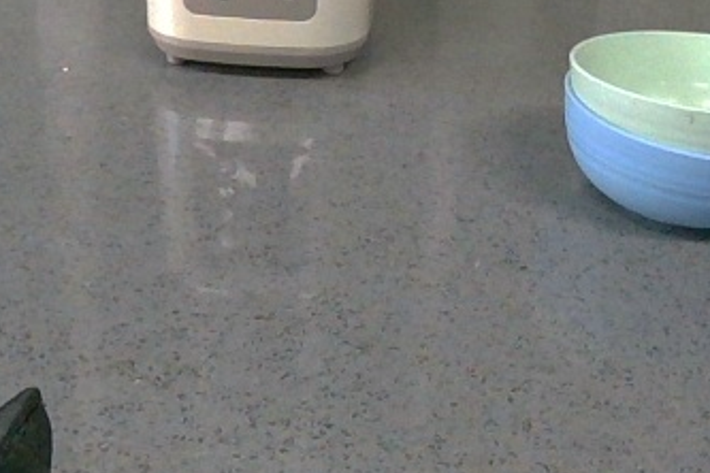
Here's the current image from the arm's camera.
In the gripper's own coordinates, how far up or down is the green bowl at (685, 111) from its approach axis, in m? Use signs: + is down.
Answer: 0.062
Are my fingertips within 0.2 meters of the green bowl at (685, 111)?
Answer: No
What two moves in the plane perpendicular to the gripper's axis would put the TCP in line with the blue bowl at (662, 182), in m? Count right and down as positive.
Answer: 0.148, 0.099
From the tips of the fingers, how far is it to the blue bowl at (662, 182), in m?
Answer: 0.323
